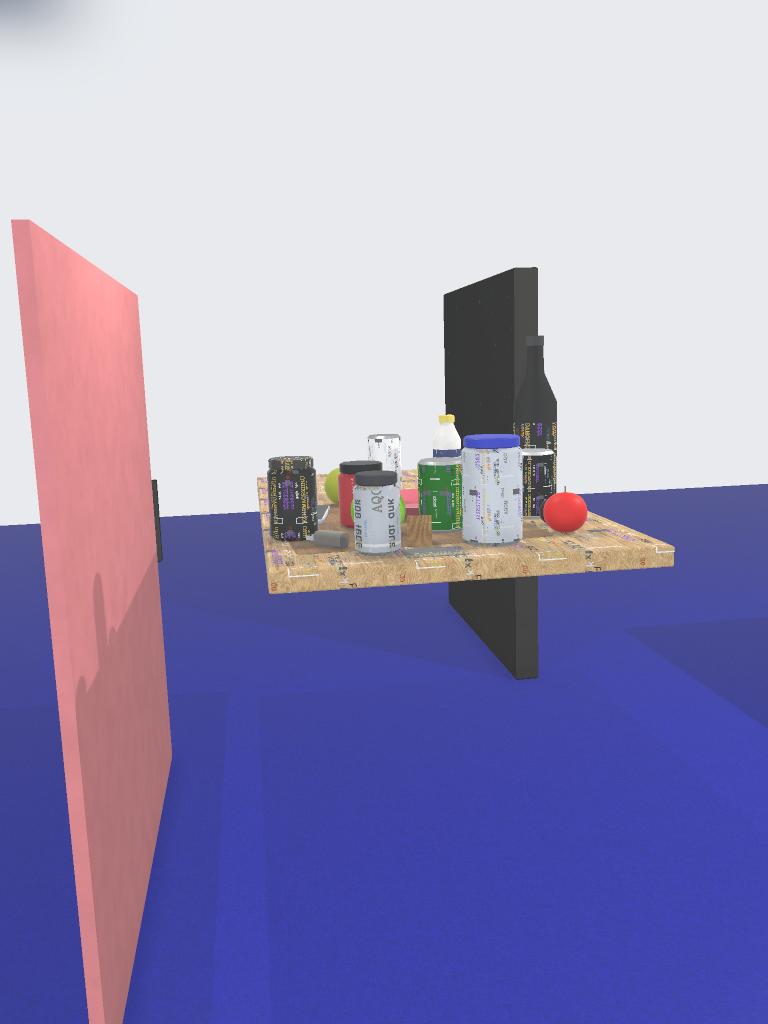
Tell me the distance from the viewpoint to the spot at (342, 568). Give it in m.
About 1.13m
Q: distance between the block at pixel (419, 530) and the spot at (315, 484)? Give it in m.
About 0.18m
Is the jar at pixel (377, 513) less than 0.8m away from where the picture was taken? Return a boolean.
False
